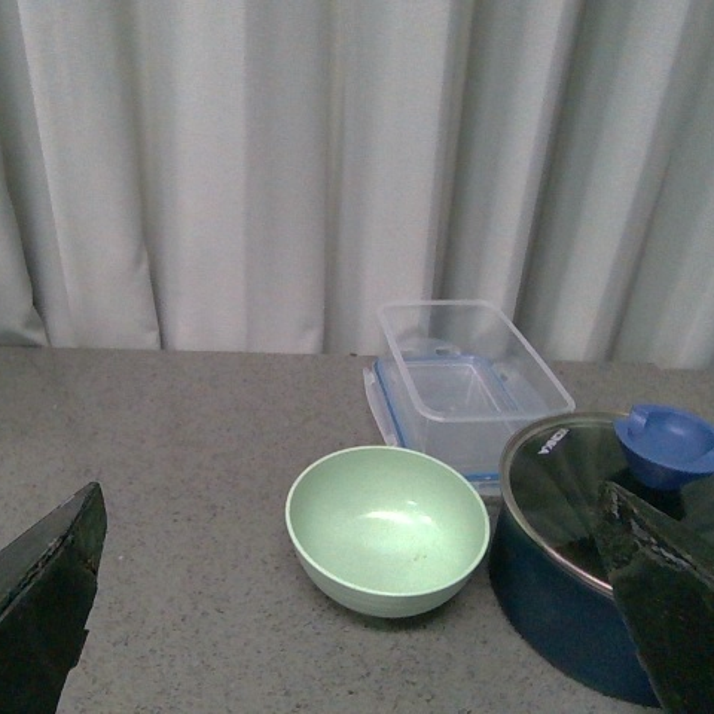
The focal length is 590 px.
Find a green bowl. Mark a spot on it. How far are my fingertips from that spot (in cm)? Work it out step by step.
Where the fingertips would meet: at (335, 497), depth ≈ 10.0 cm
Green bowl: at (388, 527), depth ≈ 44.1 cm
Ahead = object depth - fingertip depth = 44.1 - 10.0 = 34.1 cm
Right of the fingertips ≈ 6.6 cm
Down from the fingertips ≈ 9.9 cm
Total distance = sqrt(ahead^2 + right^2 + down^2) = sqrt(34.1^2 + 6.6^2 + 9.9^2) = 36.1 cm
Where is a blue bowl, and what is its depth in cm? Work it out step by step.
Pixel: (673, 446)
Edges: (626, 459), (710, 425)
Size in the image = sqrt((710 - 626)^2 + (459 - 425)^2) = 91 px
Actual size ≈ 5.1 cm
Distance from the camera = focal length * actual size / size in the image = 590 * 5.1 / 91 = 33.1 cm
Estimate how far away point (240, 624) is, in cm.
38.7
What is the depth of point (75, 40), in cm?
51.4
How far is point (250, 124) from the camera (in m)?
0.56
